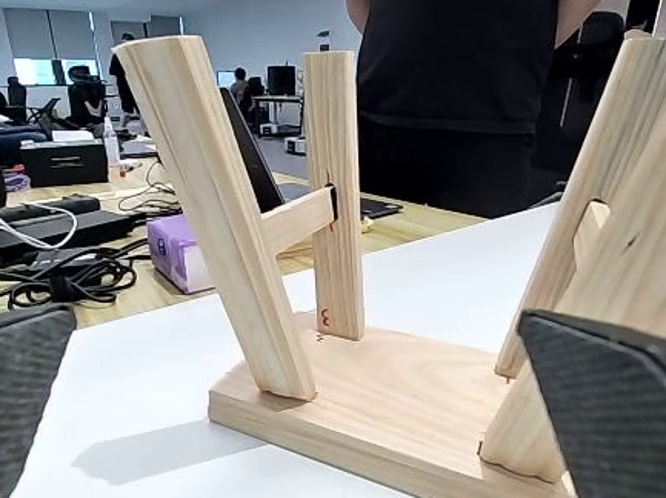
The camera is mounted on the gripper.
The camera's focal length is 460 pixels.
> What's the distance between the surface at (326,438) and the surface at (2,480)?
They're about 21.2cm apart.
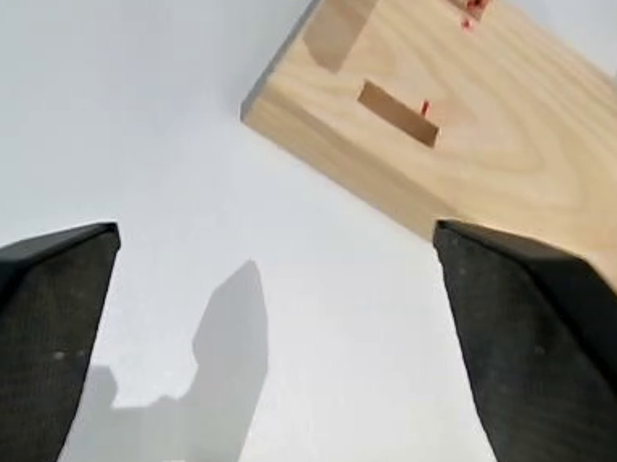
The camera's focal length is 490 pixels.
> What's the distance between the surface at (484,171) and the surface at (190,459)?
They're about 14.7cm apart.
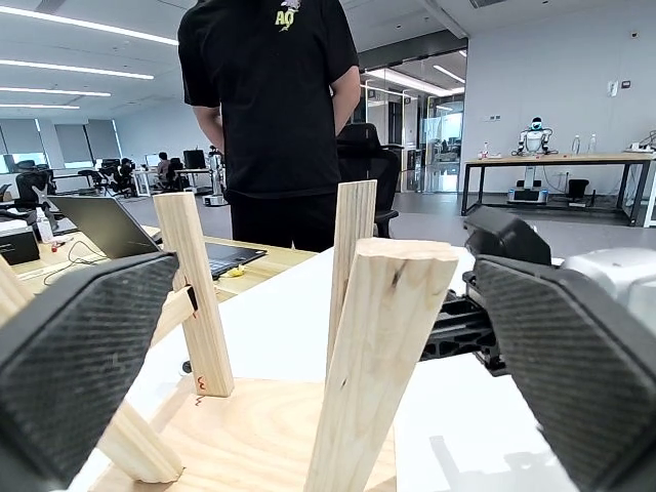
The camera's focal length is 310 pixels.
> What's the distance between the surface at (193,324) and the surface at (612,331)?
They're about 30.6cm apart.
